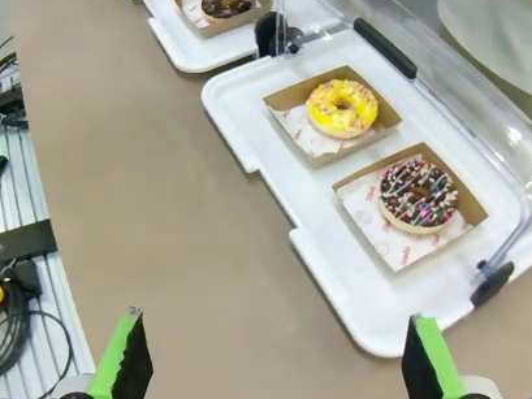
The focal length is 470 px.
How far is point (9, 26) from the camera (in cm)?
240.6
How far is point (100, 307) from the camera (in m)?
0.514
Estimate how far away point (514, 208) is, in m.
0.531
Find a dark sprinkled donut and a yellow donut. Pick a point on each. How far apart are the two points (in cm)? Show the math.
Dark sprinkled donut: at (228, 0), depth ≈ 78.0 cm
Yellow donut: at (341, 104), depth ≈ 62.3 cm
Difference across the image ≈ 27.1 cm
Depth difference = 78.0 − 62.3 = 15.7 cm
Straight-line distance = √(difference across the image² + depth difference²) = √(27.1² + 15.7²) = 31.3 cm
